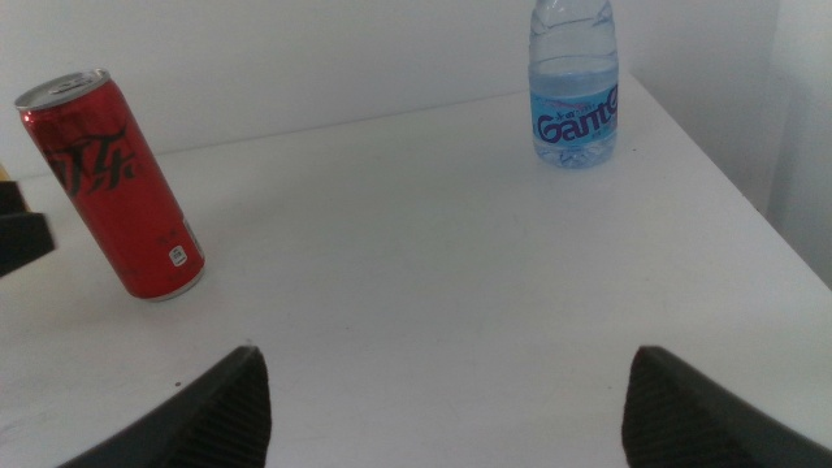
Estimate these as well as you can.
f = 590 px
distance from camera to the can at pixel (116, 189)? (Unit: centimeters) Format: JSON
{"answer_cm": 37}
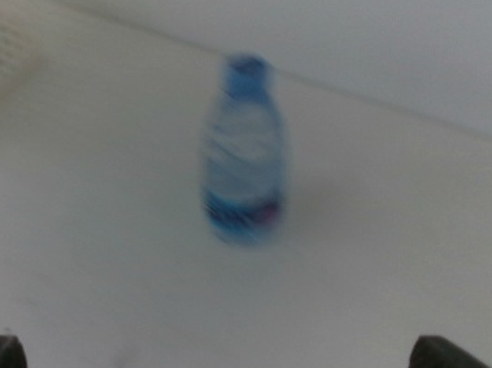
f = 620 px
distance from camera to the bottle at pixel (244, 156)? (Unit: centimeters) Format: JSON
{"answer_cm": 45}
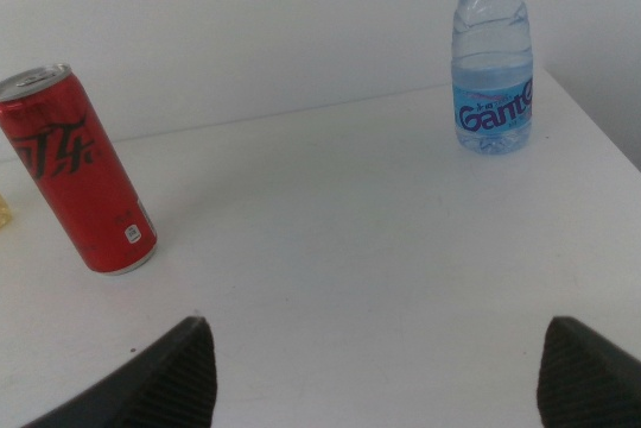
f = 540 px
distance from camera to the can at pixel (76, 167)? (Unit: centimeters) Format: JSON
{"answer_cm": 37}
